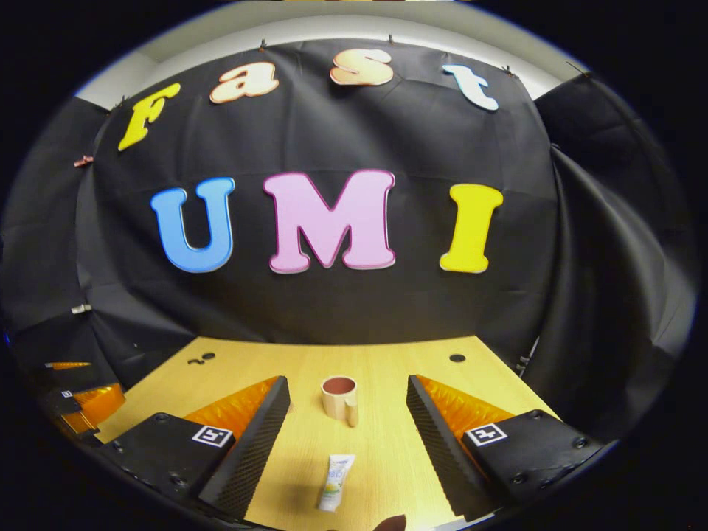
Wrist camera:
How much further from the camera does pixel (460, 285) appear to be than pixel (459, 381)? Round it. Use a full sentence.
Answer:
Subtracting the depth of pixel (459, 381) from that of pixel (460, 285) gives 18 cm.
Camera distance of pixel (353, 116)? Round it. Use a full sentence.
Answer:
The estimated depth of pixel (353, 116) from the camera is 54 cm.
Let me know the depth of pixel (270, 302). Round it. Use a full sentence.
Answer:
Measured from the camera, pixel (270, 302) is 69 cm away.
